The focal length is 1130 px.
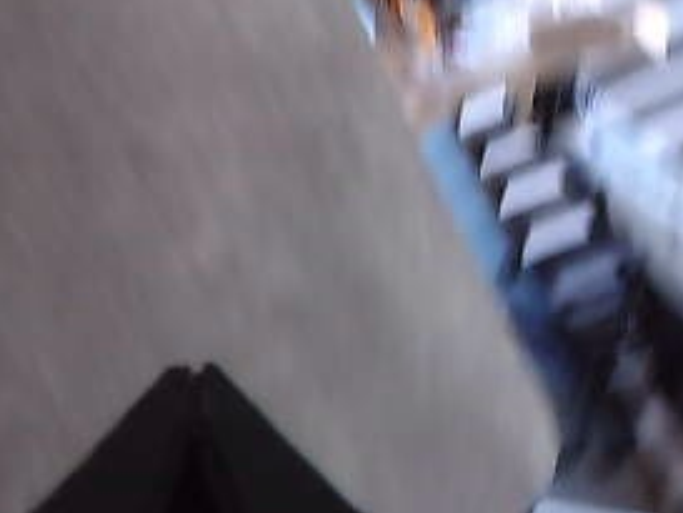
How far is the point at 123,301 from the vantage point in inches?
22.05

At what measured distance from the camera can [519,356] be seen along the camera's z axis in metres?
0.97

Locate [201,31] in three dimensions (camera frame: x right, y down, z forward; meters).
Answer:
(-0.092, -0.149, 0.741)

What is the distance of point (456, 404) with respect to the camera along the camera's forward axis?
83.5cm

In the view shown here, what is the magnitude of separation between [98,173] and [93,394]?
128 mm

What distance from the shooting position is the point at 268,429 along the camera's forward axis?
110 mm

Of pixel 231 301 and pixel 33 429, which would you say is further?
pixel 231 301

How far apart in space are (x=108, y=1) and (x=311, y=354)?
0.804 ft

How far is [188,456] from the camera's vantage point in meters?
0.11

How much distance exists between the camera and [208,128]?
0.70 metres

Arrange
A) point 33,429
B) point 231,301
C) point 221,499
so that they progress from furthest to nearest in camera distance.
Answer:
point 231,301
point 33,429
point 221,499

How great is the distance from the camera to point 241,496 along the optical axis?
0.322ft

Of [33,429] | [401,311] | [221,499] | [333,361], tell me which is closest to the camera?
[221,499]

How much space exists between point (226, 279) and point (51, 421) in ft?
0.60

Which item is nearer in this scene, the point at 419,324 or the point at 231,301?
the point at 231,301

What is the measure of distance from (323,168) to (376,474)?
22.5 centimetres

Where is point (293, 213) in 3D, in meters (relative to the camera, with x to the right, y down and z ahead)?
(-0.031, -0.028, 0.748)

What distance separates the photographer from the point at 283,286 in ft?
2.29

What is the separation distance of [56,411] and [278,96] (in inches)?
14.48

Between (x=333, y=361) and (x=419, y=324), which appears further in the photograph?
(x=419, y=324)

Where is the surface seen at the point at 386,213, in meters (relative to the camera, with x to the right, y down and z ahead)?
(0.034, -0.033, 0.874)

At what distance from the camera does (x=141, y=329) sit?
563mm

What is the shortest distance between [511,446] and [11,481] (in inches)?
19.79
